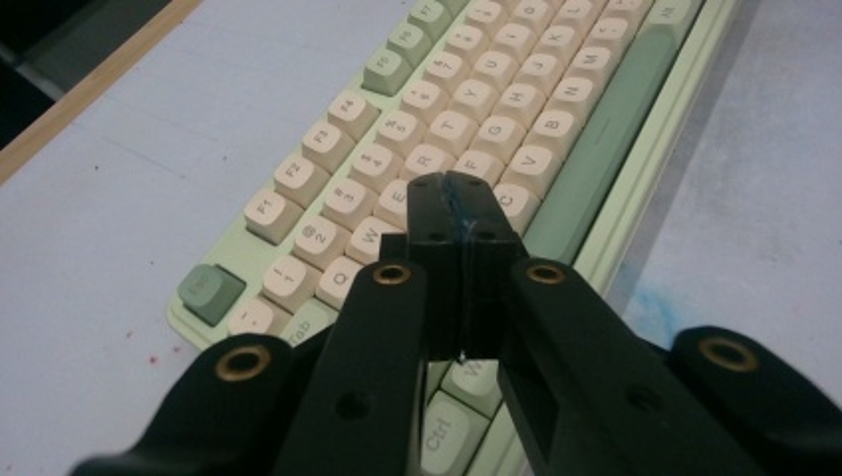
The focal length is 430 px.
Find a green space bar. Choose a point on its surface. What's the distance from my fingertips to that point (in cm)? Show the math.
Where the fingertips would meet: at (440, 219), depth ≈ 10.8 cm
Green space bar: at (562, 221), depth ≈ 14.4 cm
Forward = object depth - fingertip depth = 14.4 - 10.8 = 3.6 cm
Right of the fingertips ≈ 4.3 cm
Down from the fingertips ≈ -0.1 cm
Distance = √(forward² + right² + down²) = √(3.6² + 4.3² + (-0.1)²) = 5.6 cm
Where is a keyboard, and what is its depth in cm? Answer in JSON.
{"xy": [531, 94], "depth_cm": 17.3}
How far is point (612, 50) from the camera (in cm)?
17.8
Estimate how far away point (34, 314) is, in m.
0.230
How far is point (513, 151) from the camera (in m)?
0.167
